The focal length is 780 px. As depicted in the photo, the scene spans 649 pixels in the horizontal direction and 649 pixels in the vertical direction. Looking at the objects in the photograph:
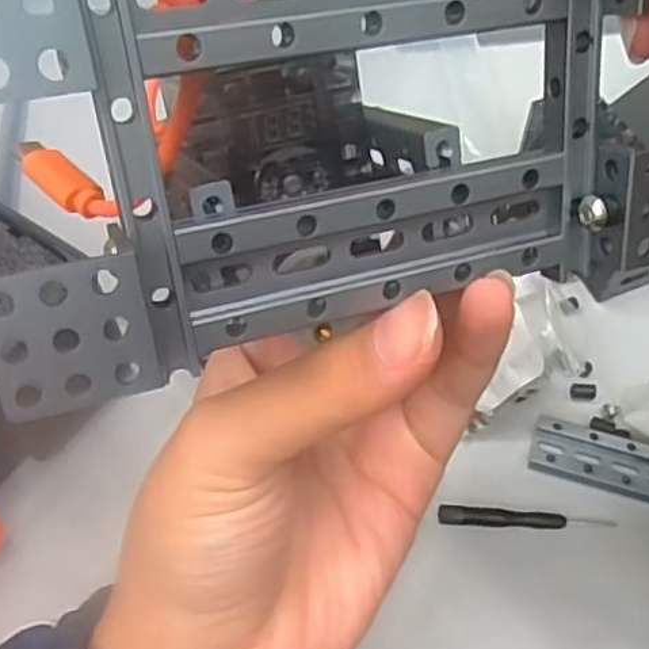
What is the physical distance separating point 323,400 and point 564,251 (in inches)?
2.39

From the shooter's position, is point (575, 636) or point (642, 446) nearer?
point (575, 636)

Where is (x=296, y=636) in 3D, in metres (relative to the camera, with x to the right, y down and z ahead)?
(-0.007, 0.074, 0.182)

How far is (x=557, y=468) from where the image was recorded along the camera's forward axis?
0.328 m

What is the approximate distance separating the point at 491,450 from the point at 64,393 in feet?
0.811

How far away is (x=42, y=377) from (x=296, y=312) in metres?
0.048

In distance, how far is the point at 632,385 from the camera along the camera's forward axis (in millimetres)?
354

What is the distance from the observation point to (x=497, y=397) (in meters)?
0.326

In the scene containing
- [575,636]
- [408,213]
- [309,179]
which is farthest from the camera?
[575,636]

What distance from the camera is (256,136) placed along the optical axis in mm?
170

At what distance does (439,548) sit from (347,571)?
0.138 metres

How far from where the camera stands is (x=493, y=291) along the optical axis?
0.157m

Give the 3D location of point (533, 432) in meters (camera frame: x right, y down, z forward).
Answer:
(0.093, 0.048, 0.343)

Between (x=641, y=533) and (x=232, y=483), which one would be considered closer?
(x=232, y=483)

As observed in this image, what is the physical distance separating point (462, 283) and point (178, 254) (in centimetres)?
5.8

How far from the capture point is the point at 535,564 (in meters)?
0.313

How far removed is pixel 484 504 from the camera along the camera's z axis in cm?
32.6

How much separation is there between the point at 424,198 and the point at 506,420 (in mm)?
217

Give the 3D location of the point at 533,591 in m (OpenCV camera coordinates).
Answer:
(0.084, 0.108, 0.308)

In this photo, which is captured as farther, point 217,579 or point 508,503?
point 508,503

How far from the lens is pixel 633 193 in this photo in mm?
156

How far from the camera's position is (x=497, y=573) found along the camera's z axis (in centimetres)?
31.2

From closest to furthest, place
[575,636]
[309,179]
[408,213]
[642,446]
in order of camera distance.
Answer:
[408,213]
[309,179]
[575,636]
[642,446]
